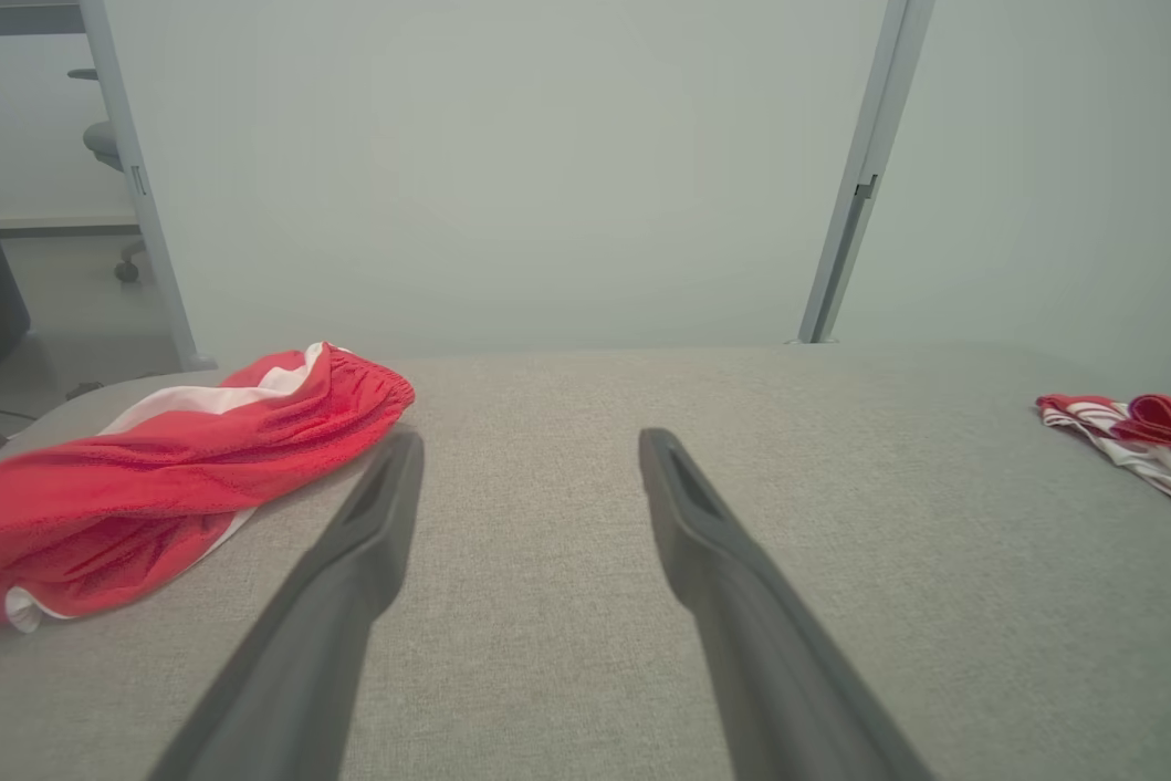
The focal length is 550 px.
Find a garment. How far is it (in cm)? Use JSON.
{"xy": [85, 519], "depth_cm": 23.8}
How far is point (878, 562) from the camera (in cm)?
29.5
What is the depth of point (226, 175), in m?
0.694
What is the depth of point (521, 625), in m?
0.258
